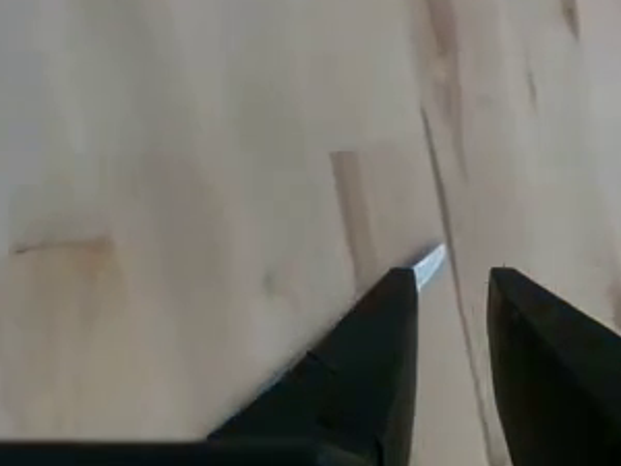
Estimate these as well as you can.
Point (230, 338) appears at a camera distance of 27.6 centimeters.
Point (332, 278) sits 28.3 centimeters from the camera.
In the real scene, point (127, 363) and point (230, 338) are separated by 3.9 centimeters, point to point.
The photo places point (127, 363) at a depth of 26.8 centimeters.
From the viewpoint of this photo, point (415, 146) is 28.7 centimeters away.
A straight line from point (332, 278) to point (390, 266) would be 2.6 centimeters long.
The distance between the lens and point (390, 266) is 28.8 centimeters.
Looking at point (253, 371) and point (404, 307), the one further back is point (253, 371).
